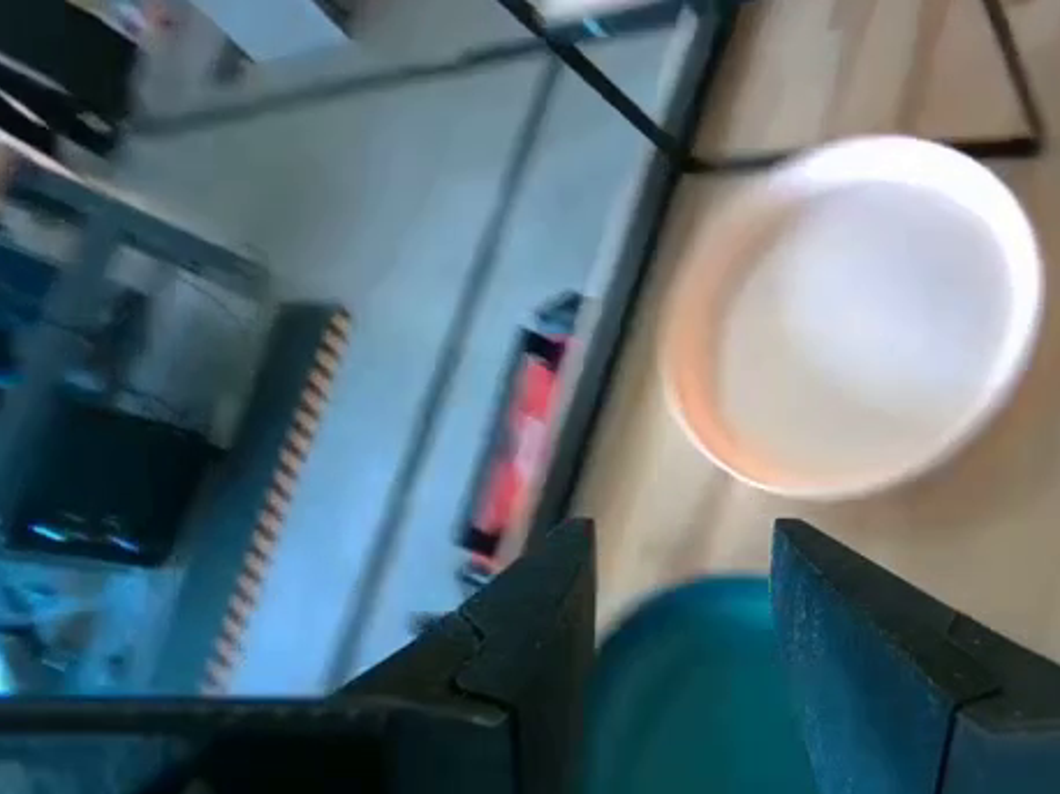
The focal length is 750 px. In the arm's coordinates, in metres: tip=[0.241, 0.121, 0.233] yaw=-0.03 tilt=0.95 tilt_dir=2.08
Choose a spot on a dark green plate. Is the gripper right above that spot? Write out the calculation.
Dark green plate: pixel (690, 704)
Where the gripper would land: (1026, 679)
Error right in the image: about -0.152 m
Error up in the image: about -0.003 m
Image right, in the arm's axes = (cos(yaw), sin(yaw)) = (cos(-0.03), sin(-0.03)) = (1.000, -0.030)
Image up, in the arm's axes = (-sin(yaw), cos(yaw)) = (0.030, 1.000)
Move = error right * image right + error up * image up = -0.152 * (1.000, -0.030) + (-0.003) * (0.030, 1.000) = (-0.152, 0.002) m
Goal = tip + move = (0.241, 0.121) + (-0.152, 0.002) = (0.089, 0.123) m
Length of the move = sqrt((-0.152)^2 + 0.002^2) = 0.152 m
Lined up (within 0.02 m)? 0.152 >= 0.02, so no
